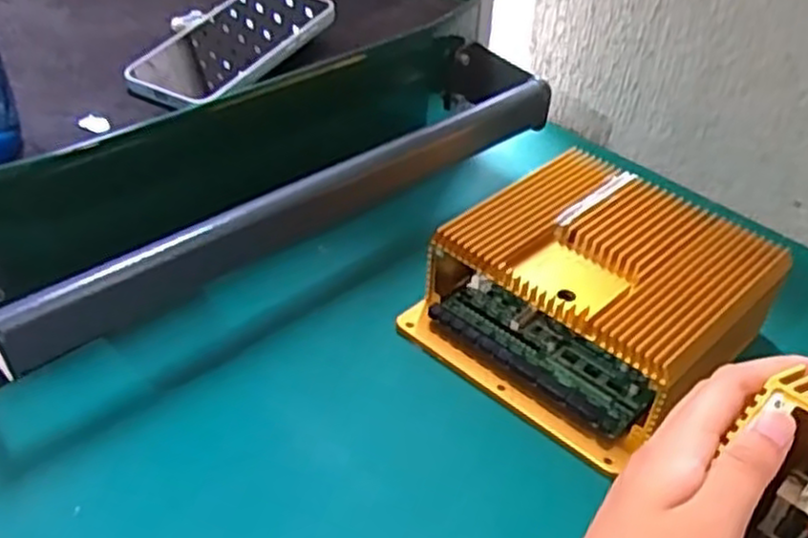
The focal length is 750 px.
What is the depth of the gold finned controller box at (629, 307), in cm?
51.0
